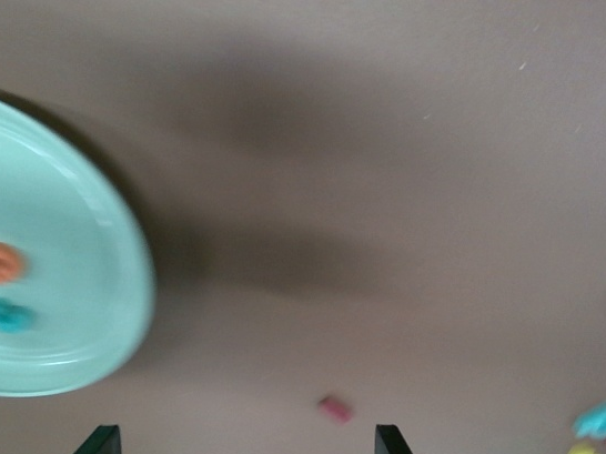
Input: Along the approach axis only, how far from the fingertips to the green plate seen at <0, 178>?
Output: About 7.6 centimetres.
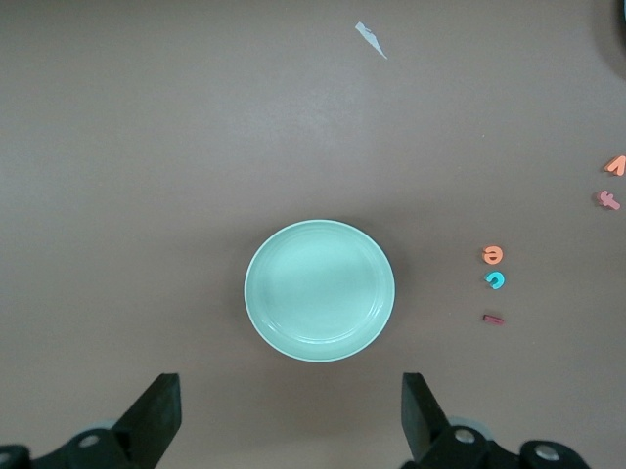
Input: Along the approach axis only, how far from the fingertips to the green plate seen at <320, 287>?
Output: About 35.3 centimetres.
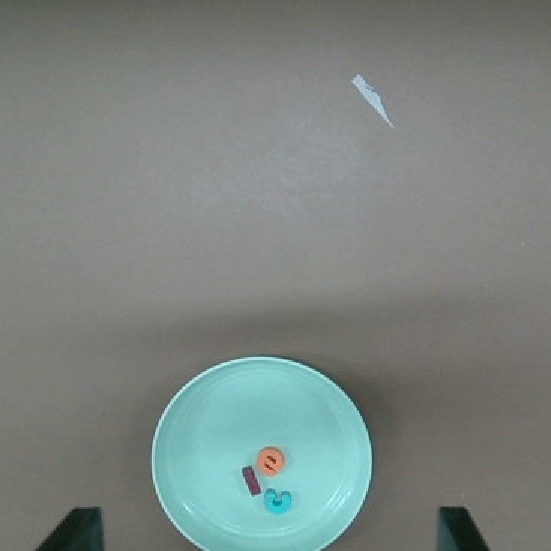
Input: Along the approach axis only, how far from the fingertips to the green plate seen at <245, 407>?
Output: About 36.7 centimetres.
